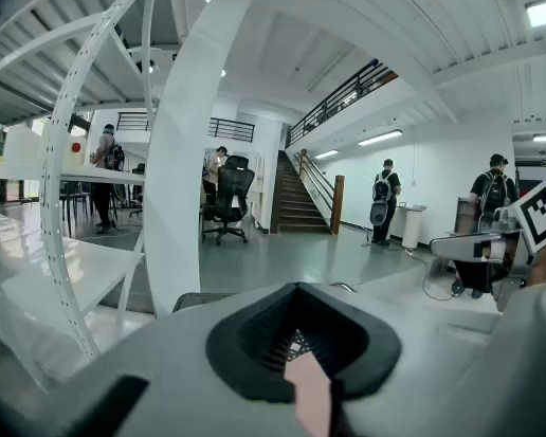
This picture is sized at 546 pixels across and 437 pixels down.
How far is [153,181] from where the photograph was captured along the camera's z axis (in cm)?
61.4

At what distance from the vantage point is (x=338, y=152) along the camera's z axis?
4735 mm

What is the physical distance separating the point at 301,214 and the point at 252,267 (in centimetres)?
212.6

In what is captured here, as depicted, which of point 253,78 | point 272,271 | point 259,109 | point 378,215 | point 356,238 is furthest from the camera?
point 259,109

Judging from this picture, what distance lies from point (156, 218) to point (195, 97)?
58.1 centimetres

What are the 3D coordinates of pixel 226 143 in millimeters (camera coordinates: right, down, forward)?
(-1816, -2852, 5718)

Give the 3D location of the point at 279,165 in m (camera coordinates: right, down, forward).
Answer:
(0.112, -0.932, 2.721)

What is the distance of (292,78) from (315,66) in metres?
1.182

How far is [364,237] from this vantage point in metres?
3.063

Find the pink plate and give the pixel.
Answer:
(312,400)

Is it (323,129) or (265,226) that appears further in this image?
(323,129)

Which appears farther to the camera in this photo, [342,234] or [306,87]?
[306,87]

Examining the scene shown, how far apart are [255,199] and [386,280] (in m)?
2.567

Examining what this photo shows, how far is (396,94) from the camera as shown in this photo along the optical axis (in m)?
1.582

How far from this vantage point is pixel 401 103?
62.40 inches

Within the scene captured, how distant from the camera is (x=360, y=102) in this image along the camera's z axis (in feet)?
7.630

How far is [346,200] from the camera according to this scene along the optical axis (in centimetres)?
445.0

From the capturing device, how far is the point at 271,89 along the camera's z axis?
5.503 metres
